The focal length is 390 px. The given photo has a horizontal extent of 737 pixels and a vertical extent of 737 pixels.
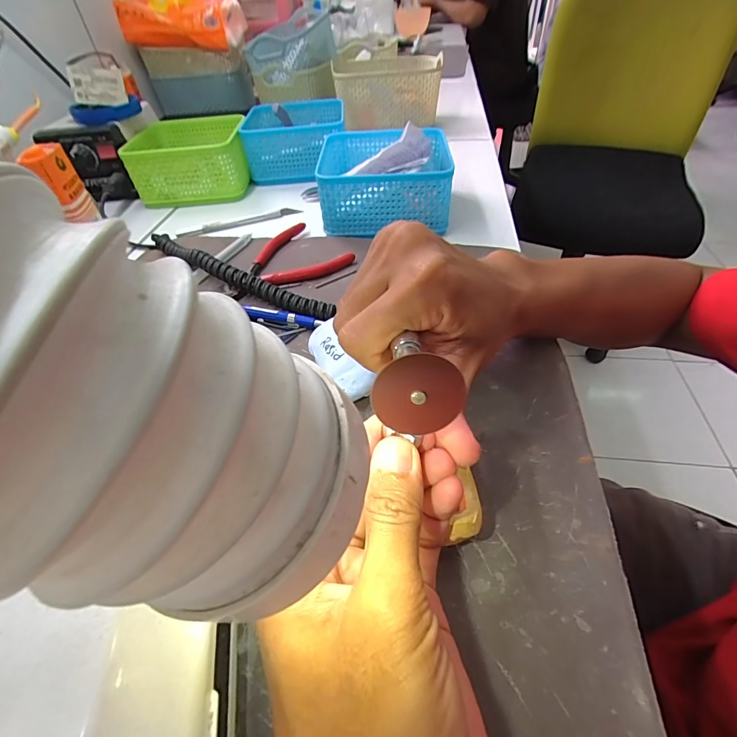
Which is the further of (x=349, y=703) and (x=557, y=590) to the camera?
(x=557, y=590)

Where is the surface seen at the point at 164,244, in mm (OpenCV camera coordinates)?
(-204, -124, 388)

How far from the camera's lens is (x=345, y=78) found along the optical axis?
21.94 inches

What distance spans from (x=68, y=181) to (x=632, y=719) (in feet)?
1.72

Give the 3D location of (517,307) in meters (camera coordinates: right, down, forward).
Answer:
(0.083, -0.034, 0.215)

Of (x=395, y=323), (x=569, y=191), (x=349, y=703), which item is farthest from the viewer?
(x=569, y=191)

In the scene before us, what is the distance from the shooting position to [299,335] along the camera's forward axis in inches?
11.64

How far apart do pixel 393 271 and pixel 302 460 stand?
0.12 m

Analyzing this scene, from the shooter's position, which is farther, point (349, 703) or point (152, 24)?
point (152, 24)

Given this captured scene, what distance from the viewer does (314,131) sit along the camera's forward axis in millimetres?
461

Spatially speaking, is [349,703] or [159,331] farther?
[349,703]

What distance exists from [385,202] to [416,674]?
35.7 cm

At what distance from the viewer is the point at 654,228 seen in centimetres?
96.2

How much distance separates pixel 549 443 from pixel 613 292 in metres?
0.13

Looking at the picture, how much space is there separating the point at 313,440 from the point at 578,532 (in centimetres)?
16.8

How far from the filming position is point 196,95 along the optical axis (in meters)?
0.67

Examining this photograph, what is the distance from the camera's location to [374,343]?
0.557ft

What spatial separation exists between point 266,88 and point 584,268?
0.60 meters

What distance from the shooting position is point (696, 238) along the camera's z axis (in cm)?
94.9

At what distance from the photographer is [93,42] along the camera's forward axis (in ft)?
1.83

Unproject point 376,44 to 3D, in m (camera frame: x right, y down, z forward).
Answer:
(0.017, -0.659, 0.789)

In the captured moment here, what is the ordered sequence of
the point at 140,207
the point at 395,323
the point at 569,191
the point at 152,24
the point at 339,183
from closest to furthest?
the point at 395,323
the point at 339,183
the point at 140,207
the point at 152,24
the point at 569,191

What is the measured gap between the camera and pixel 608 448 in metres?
1.06
